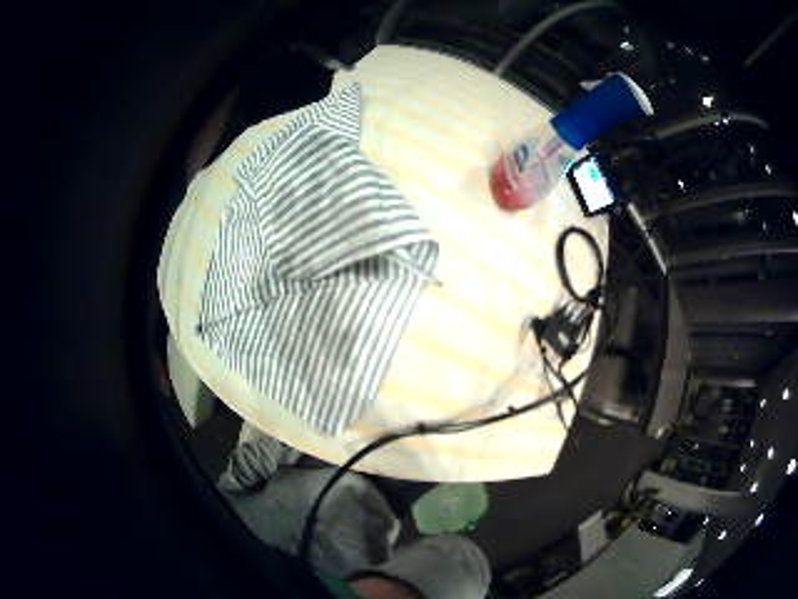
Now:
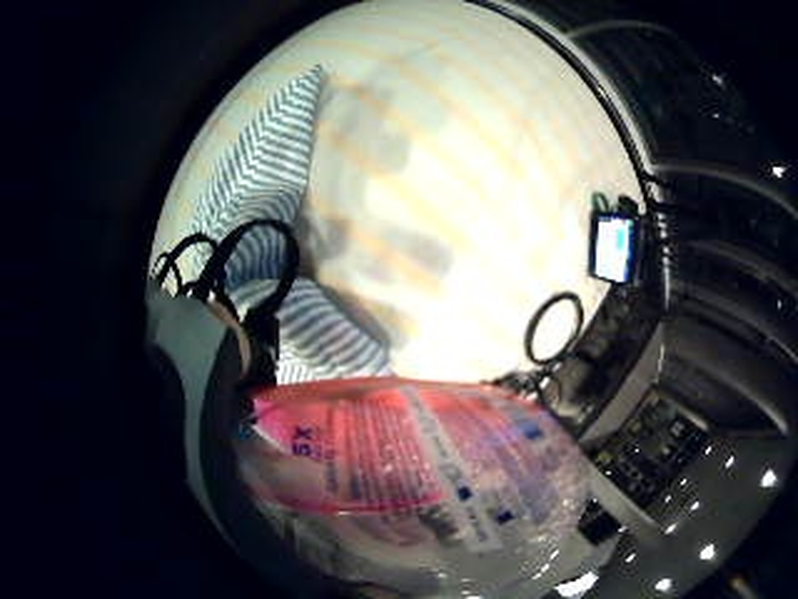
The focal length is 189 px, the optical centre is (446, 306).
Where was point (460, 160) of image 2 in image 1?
[461, 137]
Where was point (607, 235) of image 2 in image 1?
[582, 176]
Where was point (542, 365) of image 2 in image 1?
[584, 300]
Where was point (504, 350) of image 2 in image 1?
[544, 281]
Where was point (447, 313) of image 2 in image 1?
[481, 233]
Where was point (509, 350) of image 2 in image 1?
[549, 282]
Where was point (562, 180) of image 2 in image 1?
hidden
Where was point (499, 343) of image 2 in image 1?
[537, 271]
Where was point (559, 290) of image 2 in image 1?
[567, 226]
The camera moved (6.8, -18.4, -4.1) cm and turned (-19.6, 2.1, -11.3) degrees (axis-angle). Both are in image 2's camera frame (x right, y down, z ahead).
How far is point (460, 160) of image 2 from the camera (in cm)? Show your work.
Match in image 1: (461, 137)
Lens distortion: too large to triangulate
Depth by eye ≈ 18.6 cm
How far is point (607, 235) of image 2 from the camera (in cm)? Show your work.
Match in image 1: (582, 176)
Lens distortion: too large to triangulate
Depth by eye ≈ 25.2 cm
